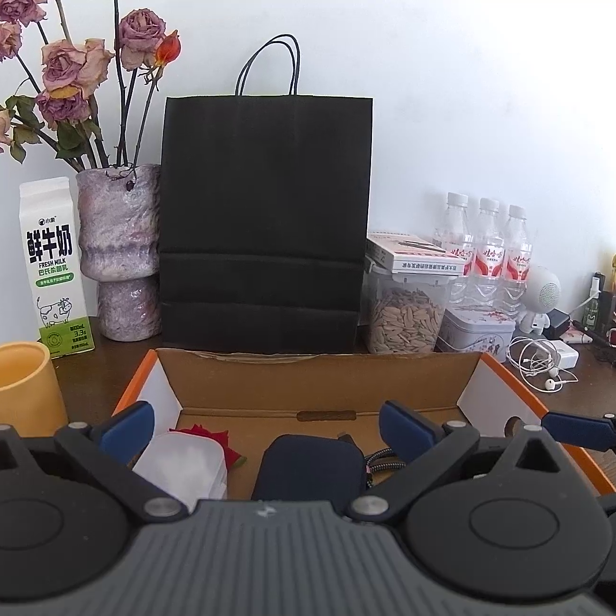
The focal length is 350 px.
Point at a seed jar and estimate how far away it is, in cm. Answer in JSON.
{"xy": [403, 314], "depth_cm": 43.0}
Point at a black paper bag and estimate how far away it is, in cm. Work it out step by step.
Position in the image: (266, 222)
Opposite edges: (159, 220), (366, 226)
Apparent size = √((366 - 159)² + (226 - 220)²) = 207 px
Actual size ≈ 25.0 cm
Depth = focal length × actual size / apparent size = 350 × 25.0 / 207 = 42.3 cm
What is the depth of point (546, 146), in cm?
42.7
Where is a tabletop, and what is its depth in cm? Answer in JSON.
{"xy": [94, 370], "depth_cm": 39.8}
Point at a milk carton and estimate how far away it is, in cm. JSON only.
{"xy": [53, 265], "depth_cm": 37.9}
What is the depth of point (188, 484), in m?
0.16
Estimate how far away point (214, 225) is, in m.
0.41
